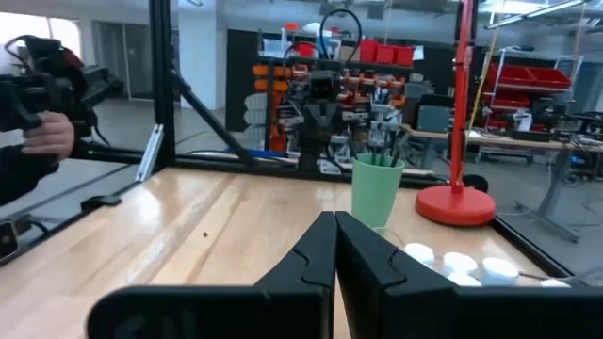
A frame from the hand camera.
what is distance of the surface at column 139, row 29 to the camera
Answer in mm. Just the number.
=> 4341
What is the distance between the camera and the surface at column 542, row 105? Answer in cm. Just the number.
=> 380.3
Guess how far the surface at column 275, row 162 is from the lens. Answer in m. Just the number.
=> 0.814
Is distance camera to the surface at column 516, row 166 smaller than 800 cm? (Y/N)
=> Y
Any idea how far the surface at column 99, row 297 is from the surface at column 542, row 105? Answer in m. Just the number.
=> 4.830
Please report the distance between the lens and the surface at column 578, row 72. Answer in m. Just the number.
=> 4.114
